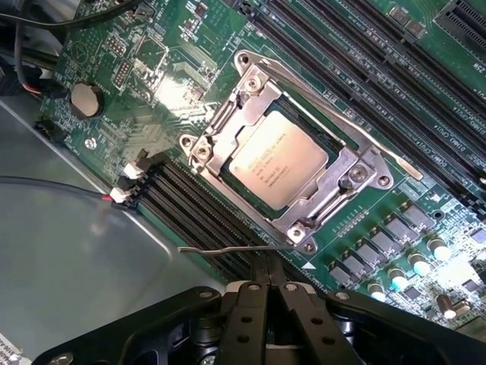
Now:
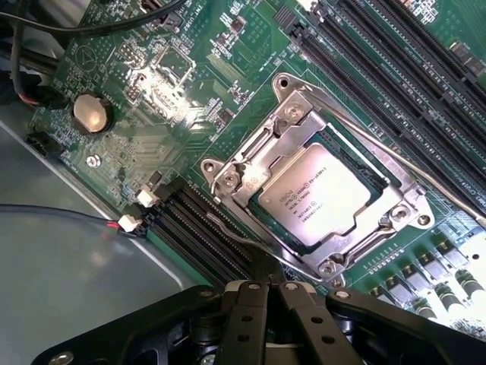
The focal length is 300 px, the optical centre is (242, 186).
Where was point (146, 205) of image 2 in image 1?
[131, 177]
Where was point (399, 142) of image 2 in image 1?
[351, 106]
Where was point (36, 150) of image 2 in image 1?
[43, 136]
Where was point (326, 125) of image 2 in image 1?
[282, 94]
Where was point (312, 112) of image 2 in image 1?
[268, 83]
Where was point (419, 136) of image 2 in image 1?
[371, 99]
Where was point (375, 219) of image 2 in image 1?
[335, 181]
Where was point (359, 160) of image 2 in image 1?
[316, 125]
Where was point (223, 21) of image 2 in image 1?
[188, 8]
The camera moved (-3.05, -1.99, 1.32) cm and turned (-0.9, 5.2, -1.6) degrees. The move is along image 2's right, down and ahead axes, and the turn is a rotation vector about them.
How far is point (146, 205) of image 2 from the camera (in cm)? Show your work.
Match in image 1: (131, 177)
Lens distortion: small
Corrected for the turn = (131, 177) rotated by (0.9, -5.2, 1.6) degrees = (99, 168)
Disparity in x = 99 - 146 = -47 px
Pixels from centre = 99 - 242 = -143 px
Depth = (focal length · move right - pixels from centre · move ahead) / disparity = (300 · (-3.05) - (-143) · 1.32) / (-47) = (-915 - (-188.76)) / (-47) = -726.24 / (-47) = 15.5 cm
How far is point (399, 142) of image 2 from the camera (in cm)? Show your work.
Match in image 1: (351, 106)
Lens distortion: small
Corrected for the turn = (351, 106) rotated by (0.9, -5.2, 1.6) degrees = (324, 106)
Disparity in x = 324 - 399 = -75 px
Pixels from centre = 324 - 242 = 82 px
Depth = (focal length · move right - pixels from centre · move ahead) / disparity = (300 · (-3.05) - 82 · 1.32) / (-75) = (-915 - 108.24) / (-75) = -1023.24 / (-75) = 13.6 cm
